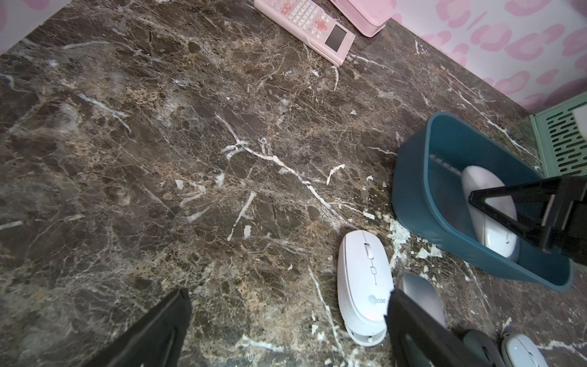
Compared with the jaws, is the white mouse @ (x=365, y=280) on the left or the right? It's right for the white mouse @ (x=365, y=280).
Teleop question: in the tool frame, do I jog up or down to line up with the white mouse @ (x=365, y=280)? The gripper should go down.
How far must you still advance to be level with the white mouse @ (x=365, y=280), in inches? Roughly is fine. Roughly 3 in ahead of the tips.
